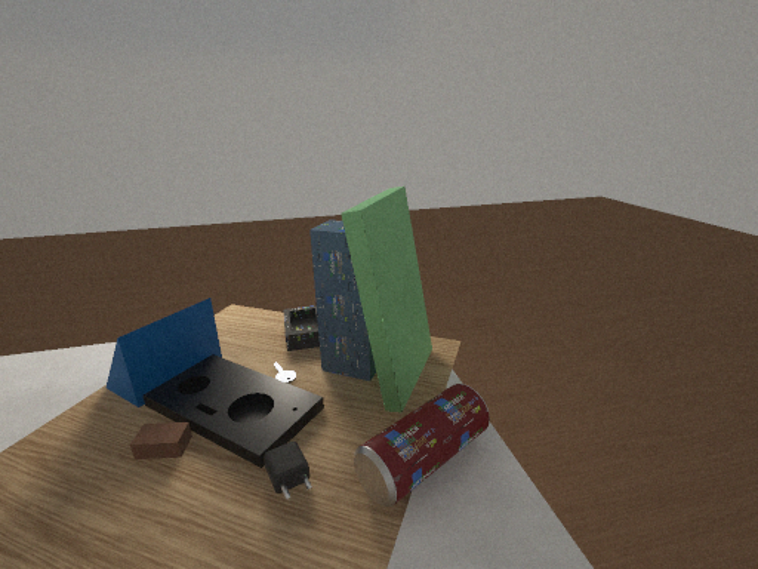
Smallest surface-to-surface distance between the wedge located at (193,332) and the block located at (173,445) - 5.9 cm
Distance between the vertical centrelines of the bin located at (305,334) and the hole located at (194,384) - 17.6 cm
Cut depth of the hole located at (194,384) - 1.3 cm
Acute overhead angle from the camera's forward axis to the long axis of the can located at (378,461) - 49°
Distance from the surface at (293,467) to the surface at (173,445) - 12.7 cm
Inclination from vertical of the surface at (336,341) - 0°
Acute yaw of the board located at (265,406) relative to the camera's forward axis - 60°
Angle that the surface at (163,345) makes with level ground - 90°
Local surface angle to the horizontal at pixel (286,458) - 0°
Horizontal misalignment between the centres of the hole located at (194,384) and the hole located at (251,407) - 8.9 cm
